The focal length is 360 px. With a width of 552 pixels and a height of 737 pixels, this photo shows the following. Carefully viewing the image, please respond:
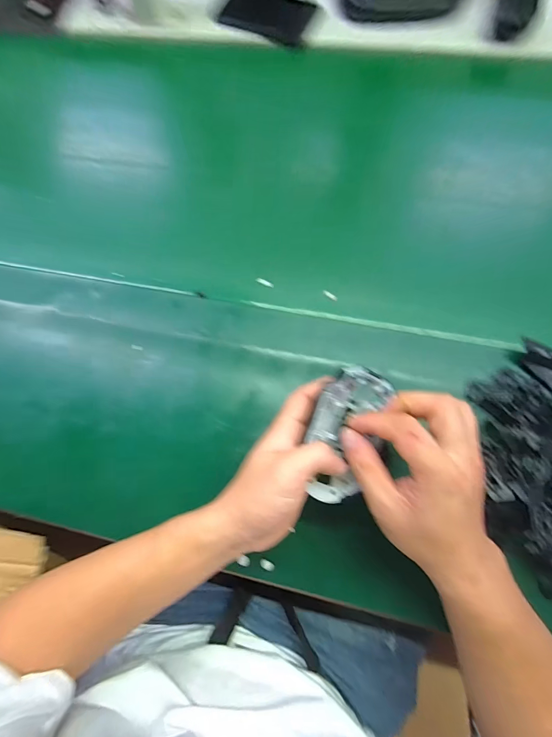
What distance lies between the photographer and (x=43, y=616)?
0.847ft

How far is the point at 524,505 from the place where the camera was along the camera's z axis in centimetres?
35.2

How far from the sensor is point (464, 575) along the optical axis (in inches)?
10.44

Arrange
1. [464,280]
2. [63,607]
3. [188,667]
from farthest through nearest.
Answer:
1. [464,280]
2. [188,667]
3. [63,607]

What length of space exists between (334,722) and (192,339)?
411 mm

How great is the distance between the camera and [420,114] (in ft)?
2.093

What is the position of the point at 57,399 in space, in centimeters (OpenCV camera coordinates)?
(-27.5, 4.3, 42.3)

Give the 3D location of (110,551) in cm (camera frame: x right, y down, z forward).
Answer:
(-14.4, 16.1, 28.4)

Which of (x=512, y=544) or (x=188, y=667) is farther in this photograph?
(x=512, y=544)

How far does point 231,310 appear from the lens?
43.7cm

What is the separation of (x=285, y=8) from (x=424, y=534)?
0.707 metres

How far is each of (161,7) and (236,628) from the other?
2.683 ft

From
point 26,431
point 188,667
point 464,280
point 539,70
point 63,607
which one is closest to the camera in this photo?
point 63,607

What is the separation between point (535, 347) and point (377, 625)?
370 mm

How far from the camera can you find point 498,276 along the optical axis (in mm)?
585

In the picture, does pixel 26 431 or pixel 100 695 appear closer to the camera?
pixel 100 695

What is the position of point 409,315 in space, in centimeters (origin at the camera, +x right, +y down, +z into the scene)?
(25.9, -9.3, 75.4)

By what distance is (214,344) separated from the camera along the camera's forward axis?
428mm

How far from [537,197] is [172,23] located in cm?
55.6

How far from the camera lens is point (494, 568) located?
27.9 cm

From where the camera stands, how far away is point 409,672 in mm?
409

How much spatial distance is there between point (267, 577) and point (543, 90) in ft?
2.187
